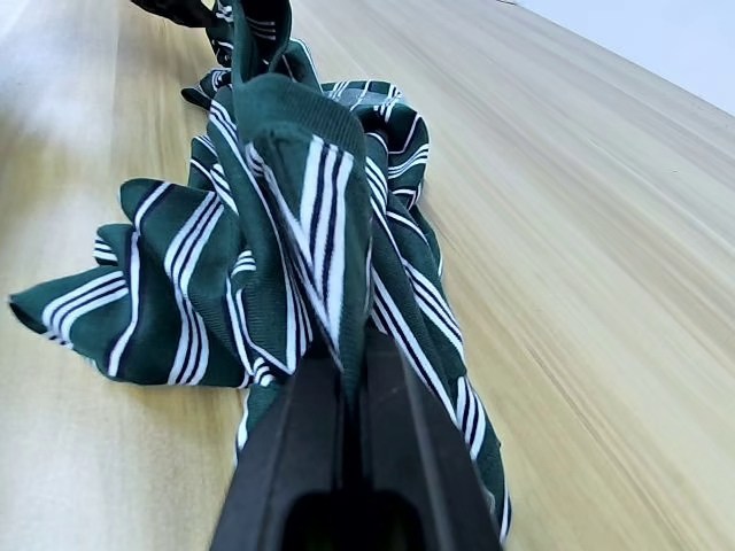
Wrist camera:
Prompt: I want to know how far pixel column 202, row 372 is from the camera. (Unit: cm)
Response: Roughly 12.0 centimetres from the viewpoint.

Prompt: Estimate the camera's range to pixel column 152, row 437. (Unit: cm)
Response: 11.2 centimetres.

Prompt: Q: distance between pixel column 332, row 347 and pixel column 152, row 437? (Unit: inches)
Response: About 3.1 inches, straight-line.

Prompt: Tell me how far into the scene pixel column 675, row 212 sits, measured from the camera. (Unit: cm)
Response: Approximately 27.5 centimetres.

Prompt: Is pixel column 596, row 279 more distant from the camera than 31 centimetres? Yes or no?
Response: no

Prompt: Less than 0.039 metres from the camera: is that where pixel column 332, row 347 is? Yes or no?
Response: no

